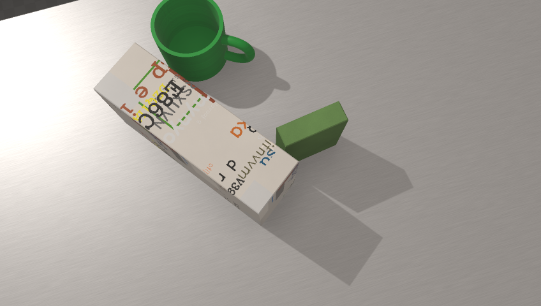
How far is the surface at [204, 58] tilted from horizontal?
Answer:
89 deg
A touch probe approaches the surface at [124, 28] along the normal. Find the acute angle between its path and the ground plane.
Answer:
90 deg
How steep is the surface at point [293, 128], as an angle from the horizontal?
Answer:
0 deg
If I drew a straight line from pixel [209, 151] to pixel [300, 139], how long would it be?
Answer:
80 mm
